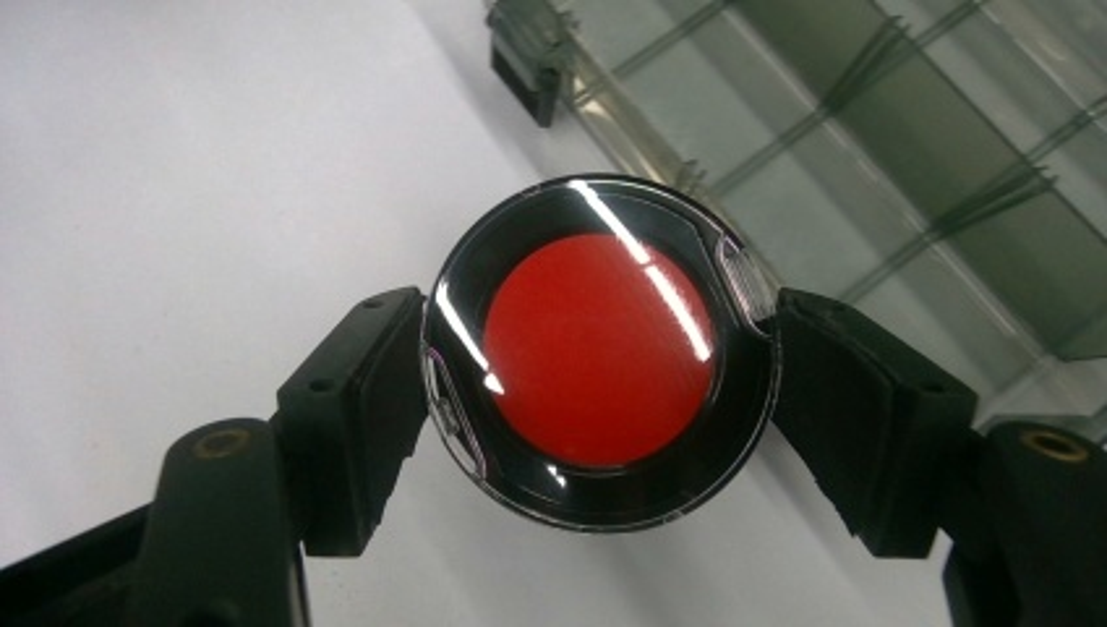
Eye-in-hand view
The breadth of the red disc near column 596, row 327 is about three centimetres.
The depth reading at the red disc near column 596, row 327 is nine centimetres.
